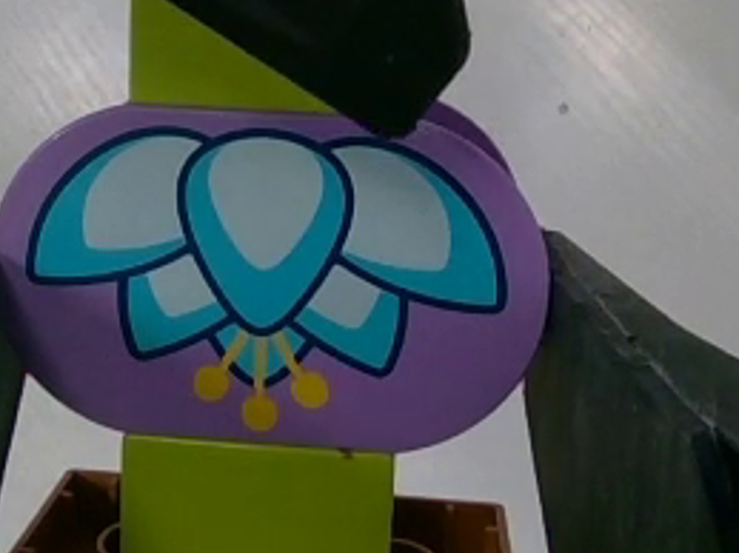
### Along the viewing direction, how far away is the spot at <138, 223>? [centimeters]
About 12.4 cm

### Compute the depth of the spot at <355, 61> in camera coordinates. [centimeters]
About 9.6 cm

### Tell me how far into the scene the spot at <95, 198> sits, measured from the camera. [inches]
About 4.9 in

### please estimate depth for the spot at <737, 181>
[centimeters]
About 31.7 cm

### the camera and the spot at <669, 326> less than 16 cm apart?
Yes

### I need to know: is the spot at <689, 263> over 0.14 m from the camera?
Yes

